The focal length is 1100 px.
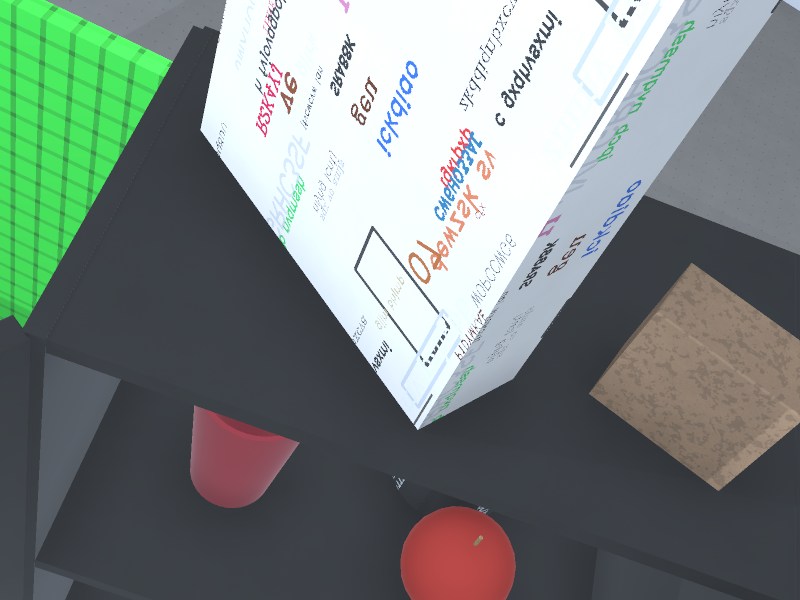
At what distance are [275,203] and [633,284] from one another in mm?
191

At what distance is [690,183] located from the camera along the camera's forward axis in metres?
2.707

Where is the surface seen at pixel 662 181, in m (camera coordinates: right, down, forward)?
(0.640, -0.289, 2.682)

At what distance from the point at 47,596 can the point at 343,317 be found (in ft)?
1.295

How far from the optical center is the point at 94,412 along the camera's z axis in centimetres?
66.3

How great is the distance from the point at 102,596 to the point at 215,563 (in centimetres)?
25.8

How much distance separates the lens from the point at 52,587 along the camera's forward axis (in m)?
0.769

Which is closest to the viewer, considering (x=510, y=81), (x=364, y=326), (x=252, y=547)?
(x=510, y=81)

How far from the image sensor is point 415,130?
1.323 feet

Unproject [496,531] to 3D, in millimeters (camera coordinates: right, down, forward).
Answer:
(59, 141, 671)

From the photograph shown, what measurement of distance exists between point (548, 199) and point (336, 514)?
405 mm

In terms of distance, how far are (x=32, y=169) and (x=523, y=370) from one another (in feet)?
2.182

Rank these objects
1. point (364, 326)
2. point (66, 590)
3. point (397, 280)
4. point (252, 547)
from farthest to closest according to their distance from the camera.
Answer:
point (66, 590), point (252, 547), point (364, 326), point (397, 280)

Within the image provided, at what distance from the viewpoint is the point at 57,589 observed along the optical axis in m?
0.801

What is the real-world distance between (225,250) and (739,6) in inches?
10.51

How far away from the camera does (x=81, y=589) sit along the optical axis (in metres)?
0.883

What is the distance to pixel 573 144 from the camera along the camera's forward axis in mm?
341

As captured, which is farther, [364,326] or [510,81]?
[364,326]

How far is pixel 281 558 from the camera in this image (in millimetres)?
687

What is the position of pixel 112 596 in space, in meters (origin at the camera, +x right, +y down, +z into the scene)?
(-0.232, 0.239, 0.887)

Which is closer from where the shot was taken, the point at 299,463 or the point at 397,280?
the point at 397,280

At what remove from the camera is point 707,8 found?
30.3 cm
